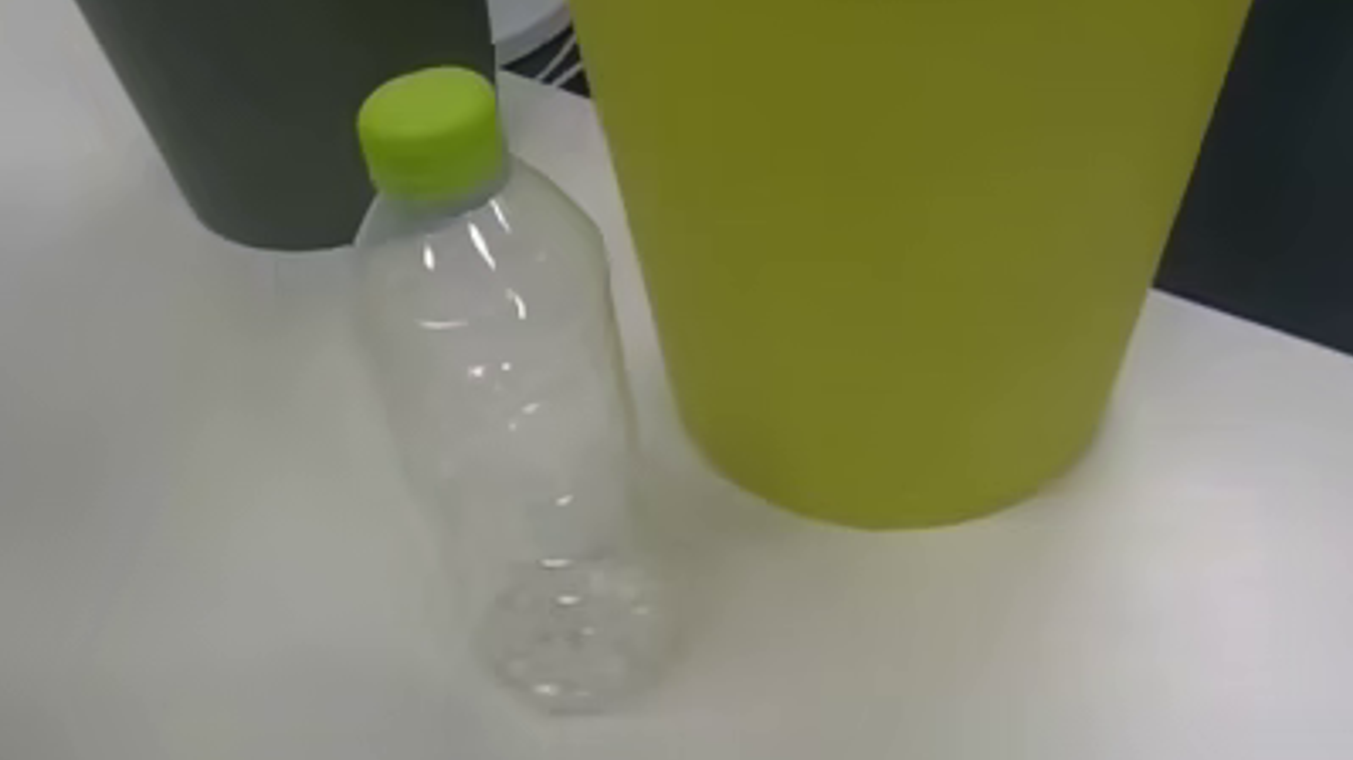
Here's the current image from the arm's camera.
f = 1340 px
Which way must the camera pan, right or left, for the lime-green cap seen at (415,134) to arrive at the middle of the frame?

left

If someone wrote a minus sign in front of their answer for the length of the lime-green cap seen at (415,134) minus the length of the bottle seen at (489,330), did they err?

no

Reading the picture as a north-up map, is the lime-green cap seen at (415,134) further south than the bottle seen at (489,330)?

no

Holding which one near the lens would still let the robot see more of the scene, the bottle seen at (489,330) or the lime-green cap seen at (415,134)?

the lime-green cap

